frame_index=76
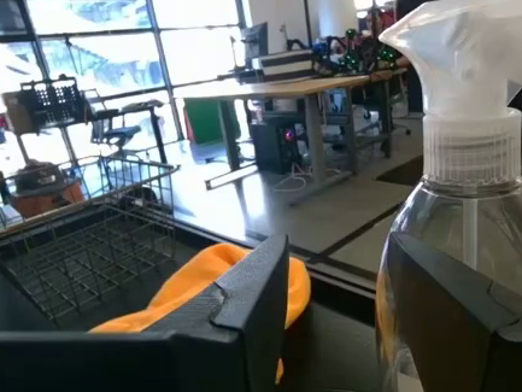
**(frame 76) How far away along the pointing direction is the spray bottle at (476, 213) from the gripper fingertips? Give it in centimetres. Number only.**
2.9

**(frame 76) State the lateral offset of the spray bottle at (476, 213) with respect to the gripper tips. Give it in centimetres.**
4.7 to the right

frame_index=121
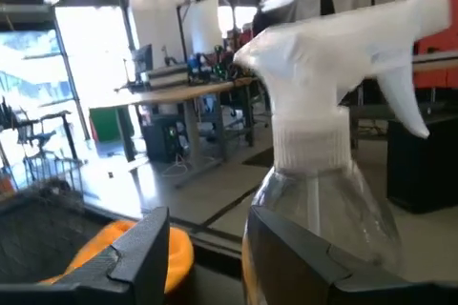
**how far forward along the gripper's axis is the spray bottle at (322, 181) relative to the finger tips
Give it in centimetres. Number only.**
2.9

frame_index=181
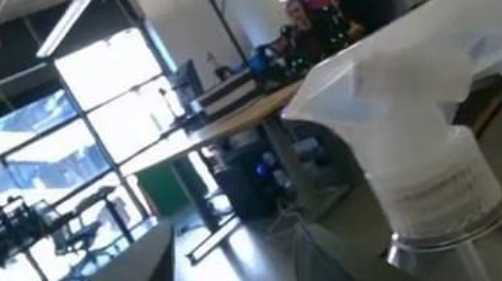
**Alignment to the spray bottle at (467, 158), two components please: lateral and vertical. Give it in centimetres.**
6.6 to the right, then 1.2 up

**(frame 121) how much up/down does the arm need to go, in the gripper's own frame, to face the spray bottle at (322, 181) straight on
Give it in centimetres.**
0.4 up

